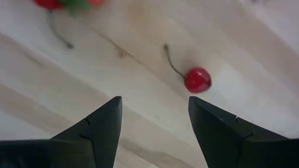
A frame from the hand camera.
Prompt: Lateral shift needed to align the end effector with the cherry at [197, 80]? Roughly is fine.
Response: Right: 4 centimetres

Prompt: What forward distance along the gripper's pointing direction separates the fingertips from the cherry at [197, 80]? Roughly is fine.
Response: 3 centimetres

